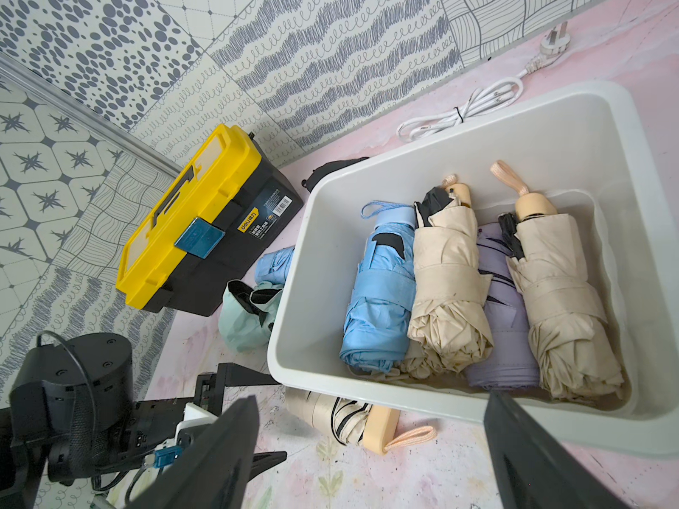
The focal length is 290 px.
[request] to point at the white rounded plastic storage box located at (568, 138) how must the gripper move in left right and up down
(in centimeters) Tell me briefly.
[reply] Just 16.0 centimeters right and 5.9 centimeters up.
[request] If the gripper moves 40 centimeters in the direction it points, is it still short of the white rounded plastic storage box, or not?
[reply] no
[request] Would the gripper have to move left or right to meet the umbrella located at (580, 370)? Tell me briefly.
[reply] Right, I think.
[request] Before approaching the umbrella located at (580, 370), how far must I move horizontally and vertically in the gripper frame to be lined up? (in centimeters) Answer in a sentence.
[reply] Move the gripper 14.6 centimeters right and 7.1 centimeters down.
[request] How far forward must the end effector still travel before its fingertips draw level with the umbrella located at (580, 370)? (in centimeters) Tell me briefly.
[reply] Approx. 8.1 centimeters.
